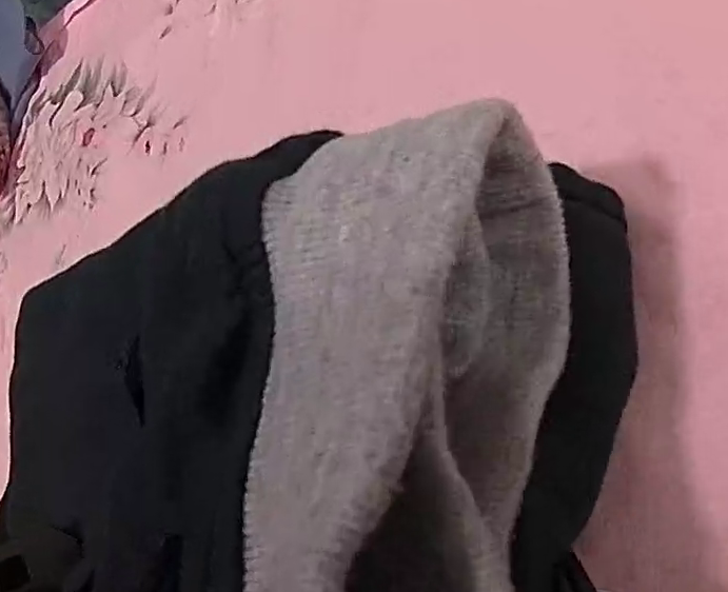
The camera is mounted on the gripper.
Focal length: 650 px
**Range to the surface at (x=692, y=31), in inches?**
~5.9 inches

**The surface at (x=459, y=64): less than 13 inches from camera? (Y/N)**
Y

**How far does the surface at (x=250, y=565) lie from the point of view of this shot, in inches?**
~3.4 inches

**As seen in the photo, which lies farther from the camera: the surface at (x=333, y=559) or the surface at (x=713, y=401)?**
the surface at (x=713, y=401)

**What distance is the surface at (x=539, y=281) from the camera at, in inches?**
~4.0 inches

